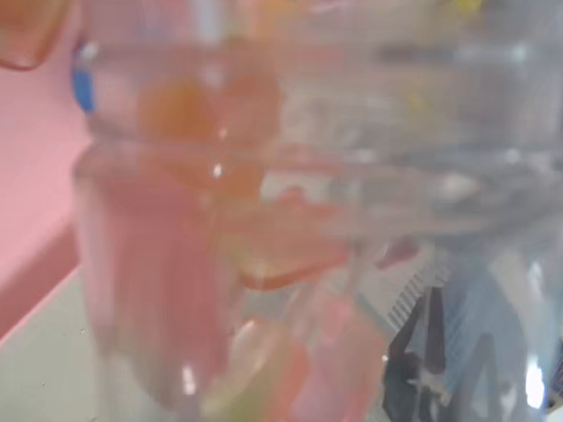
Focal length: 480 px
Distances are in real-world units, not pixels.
the point at (13, 400) distance from the point at (33, 300)	4 inches
Euclidean the point at (25, 4)–the point at (54, 160)	2 inches
the point at (373, 289) → the point at (48, 134) length	4 inches
